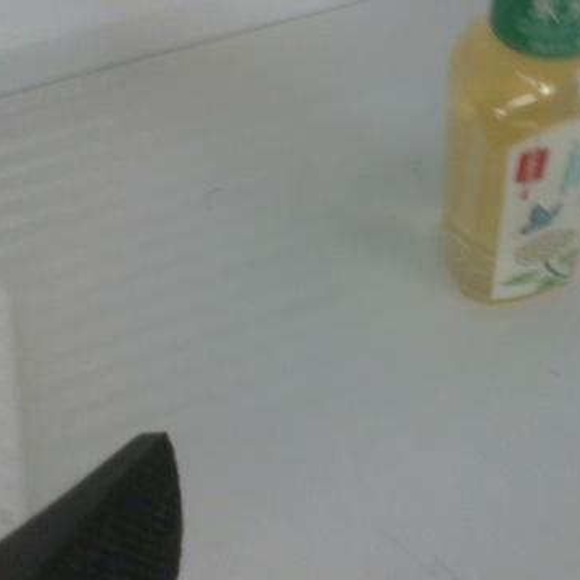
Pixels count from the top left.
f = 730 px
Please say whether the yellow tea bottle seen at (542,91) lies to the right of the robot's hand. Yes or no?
yes

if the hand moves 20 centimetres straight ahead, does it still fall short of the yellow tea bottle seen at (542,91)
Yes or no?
no

